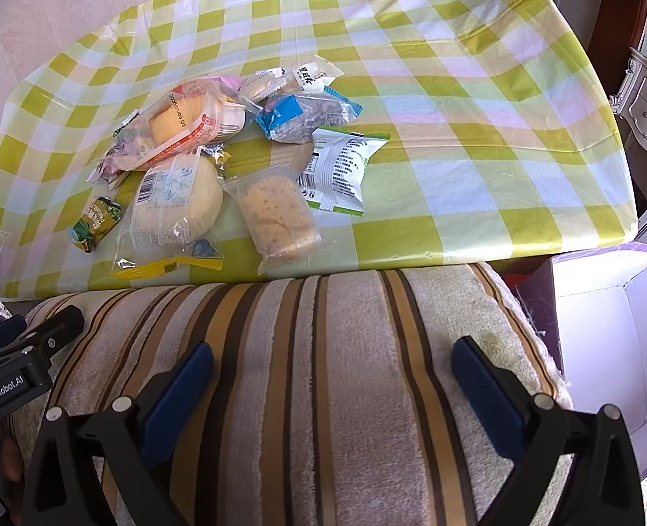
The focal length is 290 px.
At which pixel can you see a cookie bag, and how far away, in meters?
(276,216), 0.177 meters

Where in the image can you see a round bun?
(176, 202)

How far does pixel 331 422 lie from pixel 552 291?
0.656 feet

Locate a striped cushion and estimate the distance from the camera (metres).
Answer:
(316, 375), 0.104 metres

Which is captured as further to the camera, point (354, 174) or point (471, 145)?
point (471, 145)

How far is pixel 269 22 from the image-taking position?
0.390m

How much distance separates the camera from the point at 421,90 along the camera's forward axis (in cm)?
27.2

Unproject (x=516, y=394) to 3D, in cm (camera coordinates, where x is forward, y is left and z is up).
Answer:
(6.4, -5.6, -3.9)

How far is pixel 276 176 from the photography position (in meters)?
0.190

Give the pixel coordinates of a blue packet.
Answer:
(297,113)

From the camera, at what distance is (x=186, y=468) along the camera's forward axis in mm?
74

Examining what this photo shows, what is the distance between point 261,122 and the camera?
206 millimetres

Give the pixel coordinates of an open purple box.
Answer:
[615, 329]

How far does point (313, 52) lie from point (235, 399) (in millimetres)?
443

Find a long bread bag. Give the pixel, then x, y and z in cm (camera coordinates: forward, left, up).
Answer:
[185, 117], at (16.4, 9.6, 10.0)

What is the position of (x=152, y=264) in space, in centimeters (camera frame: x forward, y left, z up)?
(16.8, 11.4, -0.1)

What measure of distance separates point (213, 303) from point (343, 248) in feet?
0.282

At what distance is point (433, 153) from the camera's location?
0.717ft

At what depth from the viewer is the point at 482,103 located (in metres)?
0.257

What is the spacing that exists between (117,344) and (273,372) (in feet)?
0.288

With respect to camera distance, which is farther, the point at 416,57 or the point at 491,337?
the point at 416,57

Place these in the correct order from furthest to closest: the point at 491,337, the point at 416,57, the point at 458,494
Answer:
the point at 416,57
the point at 491,337
the point at 458,494

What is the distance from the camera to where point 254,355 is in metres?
0.115
